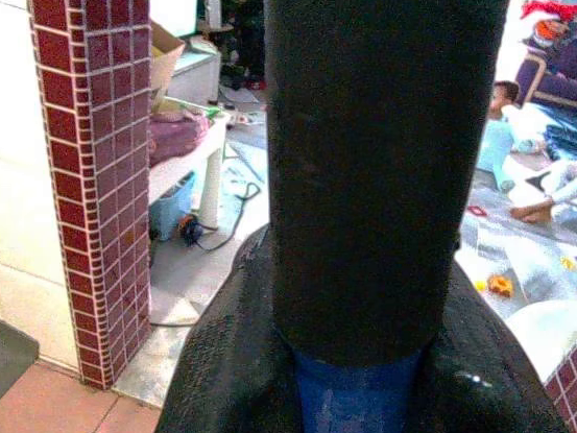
the blue broom handle at pixel x=355, y=411 camera depth = 6.3 centimetres
more distant of point x=23, y=148 / point x=111, y=0 = point x=23, y=148
Distance (the blue broom handle at pixel x=355, y=411, point x=135, y=400) = 99.8 centimetres
point x=23, y=157 z-depth = 66.0 centimetres
point x=134, y=116 camera depth = 69.6 centimetres
foreground pick, point x=97, y=79 vs point x=135, y=400 = point x=97, y=79
straight-line distance point x=111, y=0 to point x=23, y=148 = 26.3 centimetres
